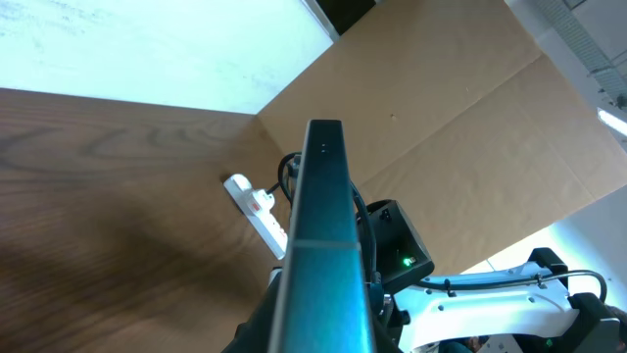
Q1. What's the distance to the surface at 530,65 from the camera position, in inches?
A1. 33.1in

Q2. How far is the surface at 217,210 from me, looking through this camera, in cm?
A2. 61.4cm

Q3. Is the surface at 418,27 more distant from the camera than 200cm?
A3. Nope

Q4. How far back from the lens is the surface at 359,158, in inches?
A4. 40.1in

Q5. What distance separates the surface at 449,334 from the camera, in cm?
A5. 30.2cm

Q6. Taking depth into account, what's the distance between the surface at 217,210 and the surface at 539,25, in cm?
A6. 351.9cm

